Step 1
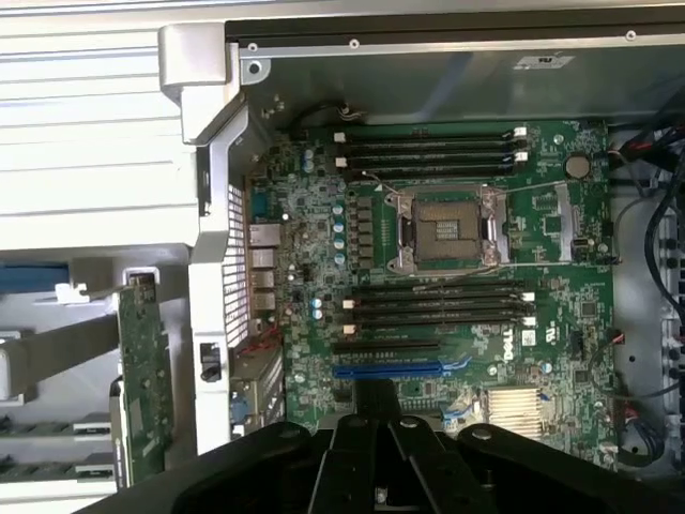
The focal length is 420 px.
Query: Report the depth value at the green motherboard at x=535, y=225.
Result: 14.0in
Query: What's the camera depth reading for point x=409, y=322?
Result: 14.0in
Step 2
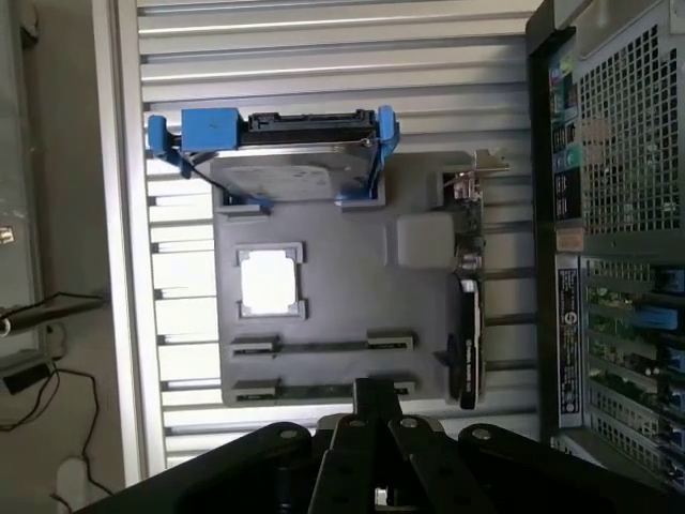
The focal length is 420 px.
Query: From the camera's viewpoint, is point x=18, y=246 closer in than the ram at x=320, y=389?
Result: no
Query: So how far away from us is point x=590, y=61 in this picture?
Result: 11.2in
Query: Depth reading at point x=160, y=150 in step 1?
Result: 15.0in
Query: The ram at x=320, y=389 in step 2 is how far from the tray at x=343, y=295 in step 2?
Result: 3.2in
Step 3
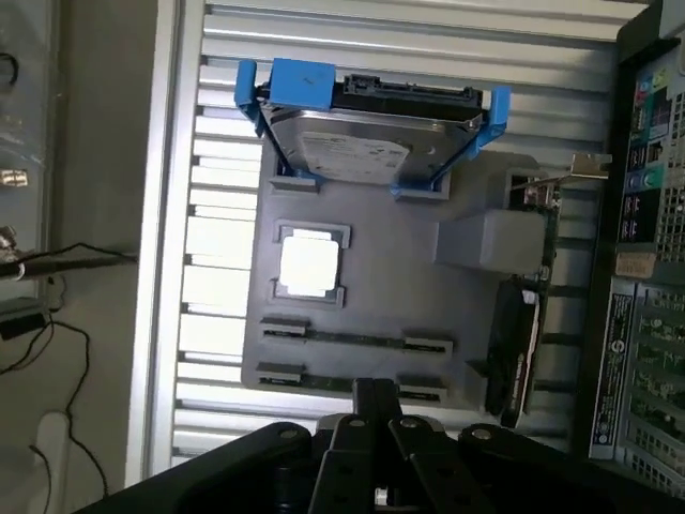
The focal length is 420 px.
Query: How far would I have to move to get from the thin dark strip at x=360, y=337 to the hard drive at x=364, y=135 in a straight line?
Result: 6.9in
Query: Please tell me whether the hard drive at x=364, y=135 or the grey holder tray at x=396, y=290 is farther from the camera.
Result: the grey holder tray
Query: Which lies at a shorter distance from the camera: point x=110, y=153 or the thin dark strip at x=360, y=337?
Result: the thin dark strip at x=360, y=337
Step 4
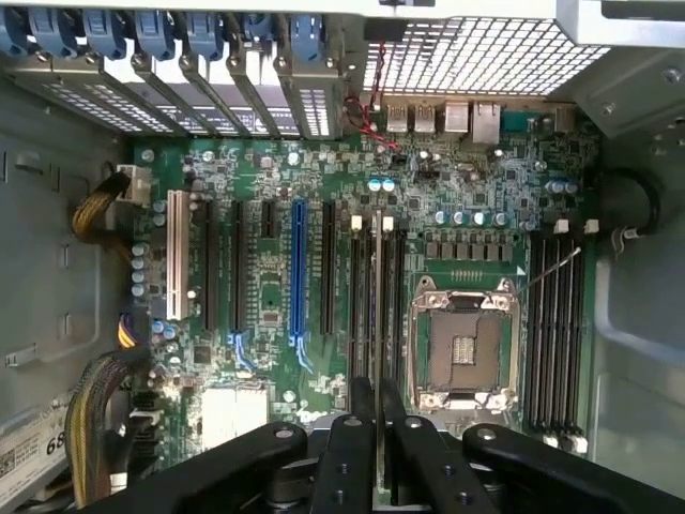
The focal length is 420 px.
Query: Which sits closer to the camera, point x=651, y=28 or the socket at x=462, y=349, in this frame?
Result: point x=651, y=28
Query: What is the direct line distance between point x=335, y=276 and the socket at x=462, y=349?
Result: 4.0in
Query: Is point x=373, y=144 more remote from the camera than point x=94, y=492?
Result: yes
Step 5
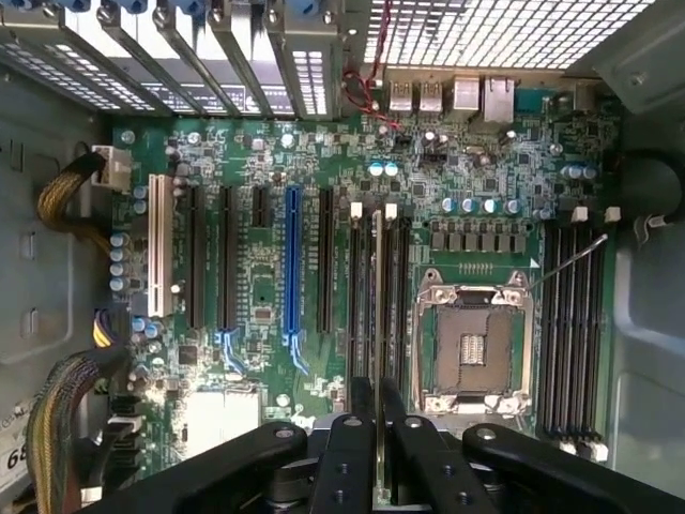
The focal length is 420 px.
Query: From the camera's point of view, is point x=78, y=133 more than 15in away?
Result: no
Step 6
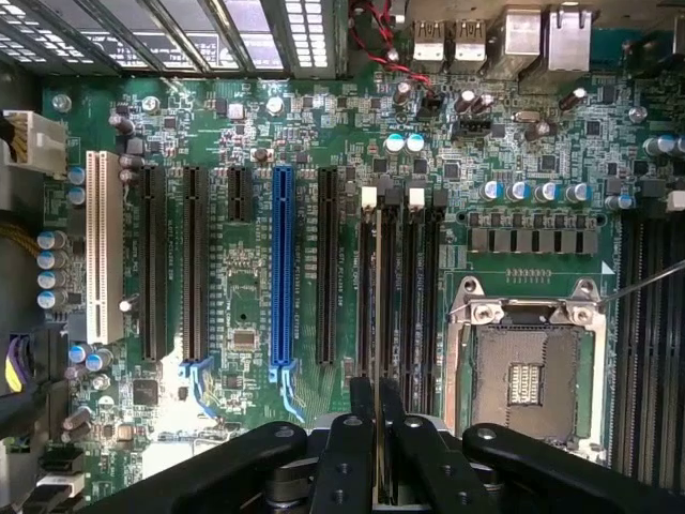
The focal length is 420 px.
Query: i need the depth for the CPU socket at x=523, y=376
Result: 7.9in
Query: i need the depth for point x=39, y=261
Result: 7.5in
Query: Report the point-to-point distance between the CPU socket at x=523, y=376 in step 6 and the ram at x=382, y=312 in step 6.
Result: 2.9in
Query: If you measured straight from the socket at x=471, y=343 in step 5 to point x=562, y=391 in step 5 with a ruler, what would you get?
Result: 2.7in
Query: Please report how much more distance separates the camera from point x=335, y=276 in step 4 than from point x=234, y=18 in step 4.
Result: 4.8in
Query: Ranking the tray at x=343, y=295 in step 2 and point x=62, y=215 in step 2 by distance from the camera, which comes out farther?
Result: point x=62, y=215 in step 2
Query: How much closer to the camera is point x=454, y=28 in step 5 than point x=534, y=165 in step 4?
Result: 4.2in
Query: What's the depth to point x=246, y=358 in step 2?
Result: 13.3in
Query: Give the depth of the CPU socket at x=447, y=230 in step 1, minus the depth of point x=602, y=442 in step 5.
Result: 3.7in
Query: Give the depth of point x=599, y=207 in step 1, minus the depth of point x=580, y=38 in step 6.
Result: 7.4in
